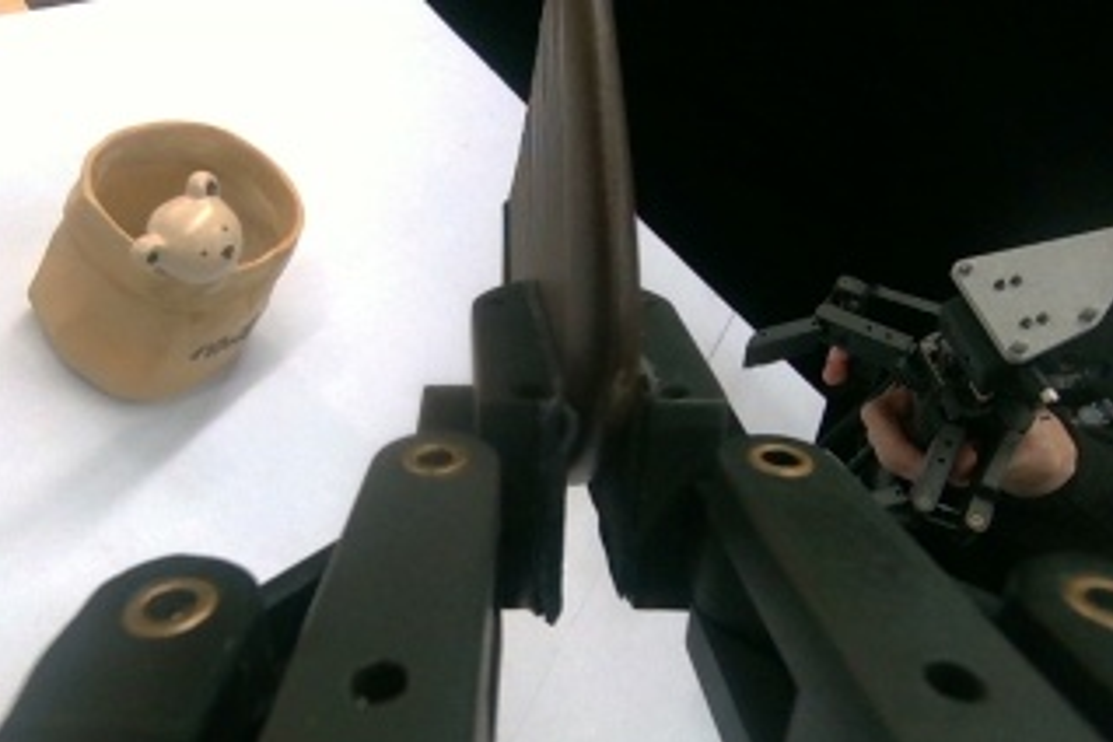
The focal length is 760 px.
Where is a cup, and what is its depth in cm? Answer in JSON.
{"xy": [162, 281], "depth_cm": 24.4}
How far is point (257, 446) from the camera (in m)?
0.32
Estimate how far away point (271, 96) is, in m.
0.43
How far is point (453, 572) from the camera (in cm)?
6.7
